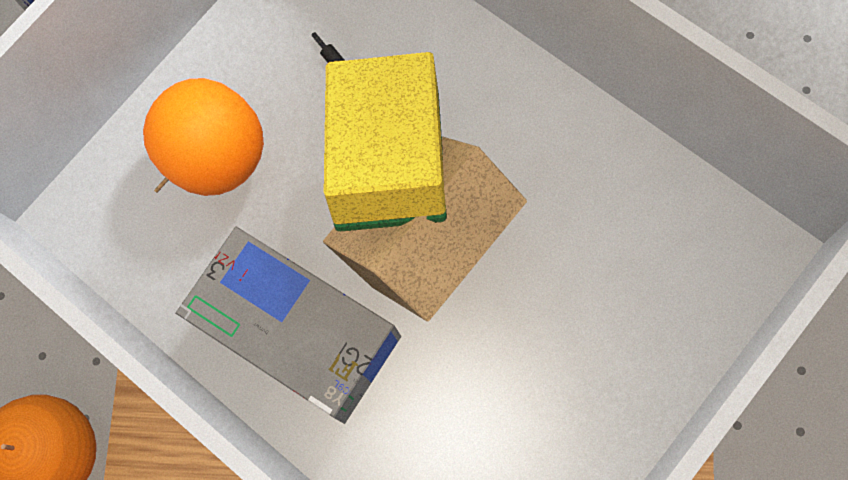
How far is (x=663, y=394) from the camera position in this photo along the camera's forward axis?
1.882 ft

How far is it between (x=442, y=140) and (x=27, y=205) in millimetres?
263

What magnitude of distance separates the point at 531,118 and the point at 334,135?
14.5 centimetres

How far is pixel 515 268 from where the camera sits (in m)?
0.600

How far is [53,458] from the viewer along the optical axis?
54.6 cm

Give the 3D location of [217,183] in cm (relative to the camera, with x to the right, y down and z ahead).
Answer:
(-11.6, -3.2, 58.5)

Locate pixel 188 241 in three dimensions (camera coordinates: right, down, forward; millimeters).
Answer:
(-140, 1, 622)

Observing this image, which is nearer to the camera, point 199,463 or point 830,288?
point 830,288

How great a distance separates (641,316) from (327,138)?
0.667 ft

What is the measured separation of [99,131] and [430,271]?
245mm

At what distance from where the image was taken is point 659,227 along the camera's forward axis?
59.8 centimetres

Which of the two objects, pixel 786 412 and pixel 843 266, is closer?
pixel 843 266

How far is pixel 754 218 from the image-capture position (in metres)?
0.595

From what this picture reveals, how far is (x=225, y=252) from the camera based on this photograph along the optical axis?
1.901 ft

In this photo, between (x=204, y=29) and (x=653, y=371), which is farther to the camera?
(x=204, y=29)

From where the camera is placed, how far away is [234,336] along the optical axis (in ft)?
1.858

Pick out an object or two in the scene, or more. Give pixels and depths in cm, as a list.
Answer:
- box [429, 247]: 53.7 cm

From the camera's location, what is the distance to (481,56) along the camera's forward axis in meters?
0.636
